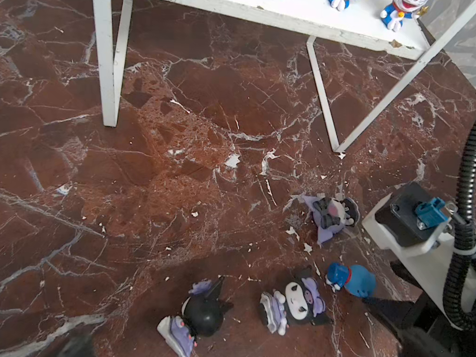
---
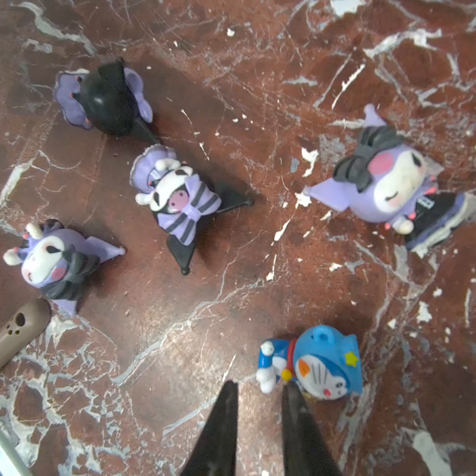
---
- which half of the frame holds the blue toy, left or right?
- Right.
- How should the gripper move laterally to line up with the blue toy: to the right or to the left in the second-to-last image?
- Right.
